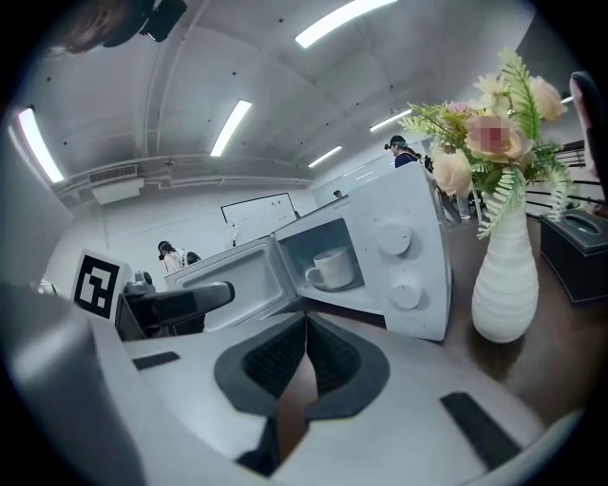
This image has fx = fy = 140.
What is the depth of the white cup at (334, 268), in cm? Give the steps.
True size ≈ 12.3 cm
Edges: (306, 277), (351, 263)
Apparent size = √((351 − 306)² + (277 − 263)²) = 47 px
Distance = focal length × true size ÷ apparent size = 140 × 12.3 ÷ 47 = 36.6 cm
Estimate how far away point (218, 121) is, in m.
2.168
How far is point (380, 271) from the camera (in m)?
0.189
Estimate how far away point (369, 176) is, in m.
4.564
